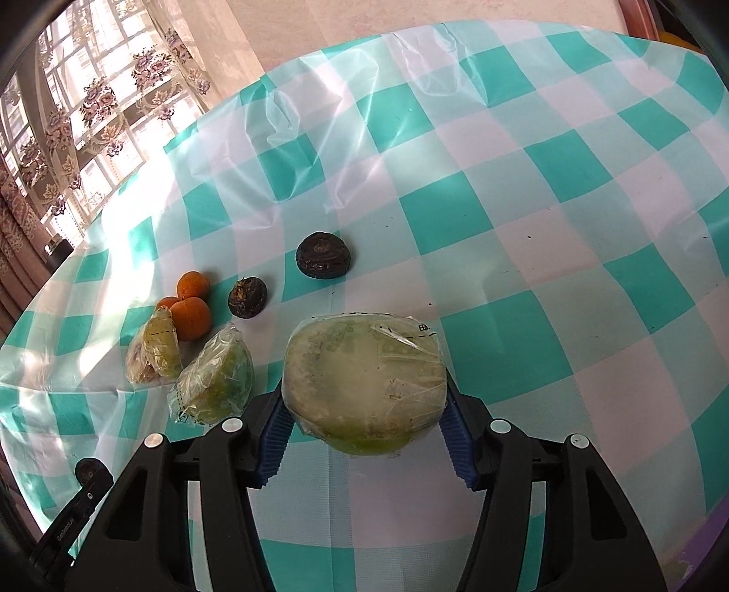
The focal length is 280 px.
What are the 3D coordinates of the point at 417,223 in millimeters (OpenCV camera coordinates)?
(38, -57, 198)

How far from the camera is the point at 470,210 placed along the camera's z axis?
0.184 m

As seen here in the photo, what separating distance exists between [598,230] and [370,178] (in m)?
0.188

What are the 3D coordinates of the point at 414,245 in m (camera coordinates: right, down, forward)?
(0.034, -0.040, 0.192)

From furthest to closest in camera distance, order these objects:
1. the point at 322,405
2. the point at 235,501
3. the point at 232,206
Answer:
the point at 232,206 > the point at 322,405 > the point at 235,501

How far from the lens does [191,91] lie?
0.658 m

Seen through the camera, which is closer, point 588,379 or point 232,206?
point 588,379

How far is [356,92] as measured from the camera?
0.656 ft

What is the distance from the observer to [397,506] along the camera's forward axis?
95mm

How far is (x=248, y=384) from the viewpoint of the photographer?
148mm

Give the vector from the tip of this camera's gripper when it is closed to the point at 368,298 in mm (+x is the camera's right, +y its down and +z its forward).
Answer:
(1, -39, 52)

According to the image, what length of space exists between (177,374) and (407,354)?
0.644ft

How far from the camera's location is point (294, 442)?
0.132 m

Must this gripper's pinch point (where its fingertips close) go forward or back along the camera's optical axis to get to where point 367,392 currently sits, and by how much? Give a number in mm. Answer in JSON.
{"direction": "back", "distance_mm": 38}

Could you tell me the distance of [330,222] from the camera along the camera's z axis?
0.239 metres

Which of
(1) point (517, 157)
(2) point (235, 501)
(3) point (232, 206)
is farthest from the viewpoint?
(3) point (232, 206)

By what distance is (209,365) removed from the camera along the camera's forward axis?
13.5cm

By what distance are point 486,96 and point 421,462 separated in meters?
0.279

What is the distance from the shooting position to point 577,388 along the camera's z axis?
0.096 m

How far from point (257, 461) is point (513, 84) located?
1.021 feet

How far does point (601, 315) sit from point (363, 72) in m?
0.261

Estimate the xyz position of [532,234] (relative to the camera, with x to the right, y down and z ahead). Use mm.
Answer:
(109, -45, 158)

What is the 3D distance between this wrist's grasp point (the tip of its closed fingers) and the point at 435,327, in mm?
47

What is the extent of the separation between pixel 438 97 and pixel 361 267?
0.565ft

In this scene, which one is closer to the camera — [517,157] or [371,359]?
[371,359]

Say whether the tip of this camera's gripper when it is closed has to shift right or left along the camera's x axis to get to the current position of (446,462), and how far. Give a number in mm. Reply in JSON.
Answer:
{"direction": "right", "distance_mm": 33}
